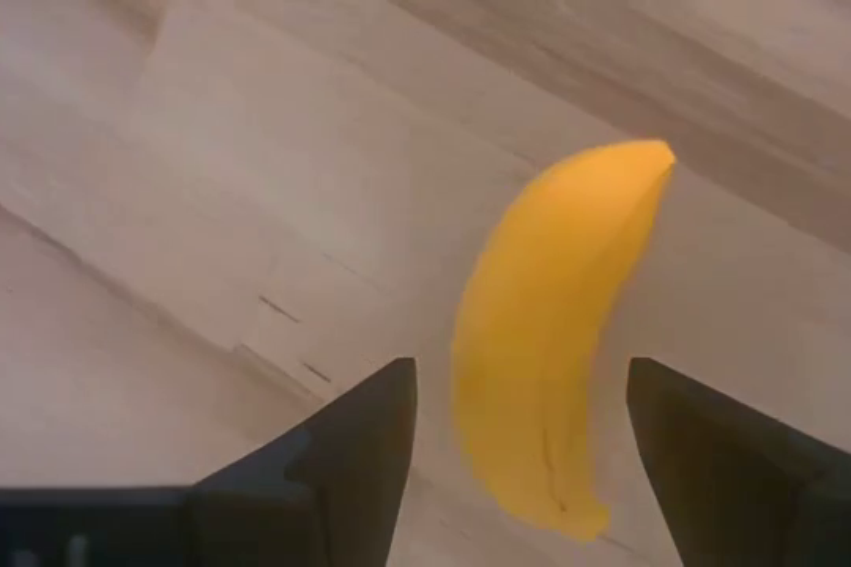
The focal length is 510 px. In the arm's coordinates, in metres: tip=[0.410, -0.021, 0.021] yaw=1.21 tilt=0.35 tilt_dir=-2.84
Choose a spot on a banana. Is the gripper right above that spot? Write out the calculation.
Banana: pixel (542, 337)
Going straight down, the gripper lands at: (534, 364)
Offset right in the picture ≈ 0.002 m
Offset up in the picture ≈ 0.006 m
Picture right, in the arm's axes = (cos(yaw), sin(yaw)) = (cos(1.21), sin(1.21)) = (0.353, 0.936)
Picture up, in the arm's axes = (-sin(yaw), cos(yaw)) = (-0.936, 0.353)
Move = offset right × picture right + offset up × picture up = 0.002 × (0.353, 0.936) + 0.006 × (-0.936, 0.353) = (-0.005, 0.004) m
Goal = tip + move = (0.410, -0.021) + (-0.005, 0.004) = (0.405, -0.017) m
Length of the move = √((-0.005)² + 0.004²) = 0.006 m
Lined up (within 0.02 m)? 0.006 < 0.02, so yes
